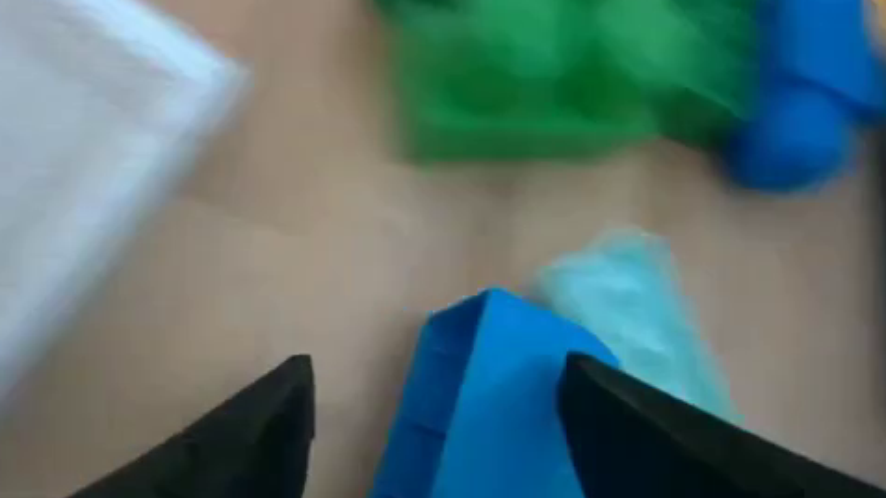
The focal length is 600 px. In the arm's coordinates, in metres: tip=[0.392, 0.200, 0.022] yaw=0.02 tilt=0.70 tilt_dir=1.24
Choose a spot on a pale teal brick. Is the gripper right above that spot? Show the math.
Pale teal brick: at (638, 320)
Where the gripper would land: (435, 377)
Gap right in the image ≈ 0.051 m
Gap up in the image ≈ 0.015 m
Image right, in the arm's axes = (cos(yaw), sin(yaw)) = (cos(0.02), sin(0.02)) = (1.000, 0.020)
Image up, in the arm's axes = (-sin(yaw), cos(yaw)) = (-0.020, 1.000)
Move = gap right × image right + gap up × image up = 0.051 × (1.000, 0.020) + 0.015 × (-0.020, 1.000) = (0.051, 0.016) m
Target = tip + move = (0.392, 0.200) + (0.051, 0.016) = (0.443, 0.216) m
Distance to move = √(0.051² + 0.016²) = 0.053 m
Lined up (within 0.02 m)? 0.053 ≥ 0.02, so no
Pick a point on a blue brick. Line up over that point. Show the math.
Blue brick: at (476, 450)
Where the gripper would land: (435, 377)
Gap right in the image ≈ 0.005 m
Gap up in the image ≈ -0.013 m
Image right, in the arm's axes = (cos(yaw), sin(yaw)) = (cos(0.02), sin(0.02)) = (1.000, 0.020)
Image up, in the arm's axes = (-sin(yaw), cos(yaw)) = (-0.020, 1.000)
Move = gap right × image right + gap up × image up = 0.005 × (1.000, 0.020) + (-0.013) × (-0.020, 1.000) = (0.005, -0.013) m
Target = tip + move = (0.392, 0.200) + (0.005, -0.013) = (0.397, 0.187) m
Distance to move = √(0.005² + (-0.013)²) = 0.014 m
Lined up already (within 0.02 m)? 0.014 < 0.02, so yes
